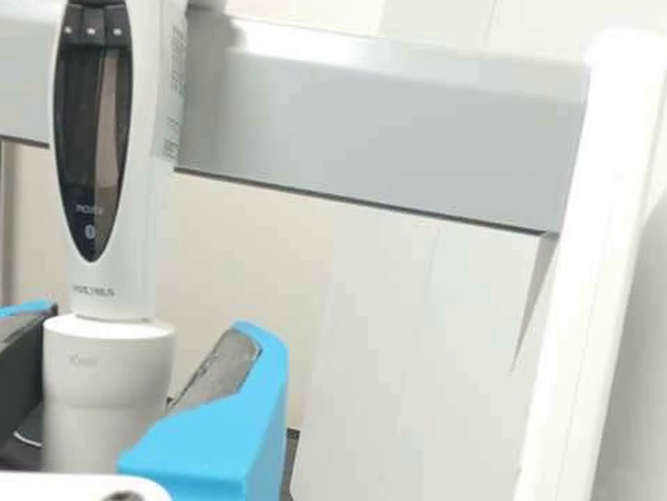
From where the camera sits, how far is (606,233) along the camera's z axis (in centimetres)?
17.4

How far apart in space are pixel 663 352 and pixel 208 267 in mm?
869

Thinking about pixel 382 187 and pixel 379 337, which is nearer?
pixel 382 187

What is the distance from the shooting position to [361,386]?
0.412 meters

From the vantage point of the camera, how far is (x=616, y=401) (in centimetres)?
22.5

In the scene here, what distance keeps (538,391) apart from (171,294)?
0.917 m

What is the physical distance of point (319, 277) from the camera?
99.5 cm

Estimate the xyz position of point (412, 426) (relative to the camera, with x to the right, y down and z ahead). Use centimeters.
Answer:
(4.5, 10.0, 34.1)

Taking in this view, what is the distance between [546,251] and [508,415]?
5.3cm

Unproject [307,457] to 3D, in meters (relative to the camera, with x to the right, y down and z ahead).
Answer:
(-0.022, 0.169, 0.487)

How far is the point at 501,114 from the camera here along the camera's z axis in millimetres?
184

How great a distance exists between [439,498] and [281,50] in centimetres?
23.2

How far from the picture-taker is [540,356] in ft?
0.578

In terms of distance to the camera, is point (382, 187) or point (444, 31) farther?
point (444, 31)

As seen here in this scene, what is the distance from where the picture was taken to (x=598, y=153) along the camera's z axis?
177 mm

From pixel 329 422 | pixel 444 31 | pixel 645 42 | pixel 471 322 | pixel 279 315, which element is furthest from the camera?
pixel 279 315

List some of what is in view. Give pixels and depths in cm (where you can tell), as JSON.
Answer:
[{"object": "grey crossbar", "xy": [382, 109], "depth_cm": 18.8}, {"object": "pipette", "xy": [153, 157]}]

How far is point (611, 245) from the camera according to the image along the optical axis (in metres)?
0.173
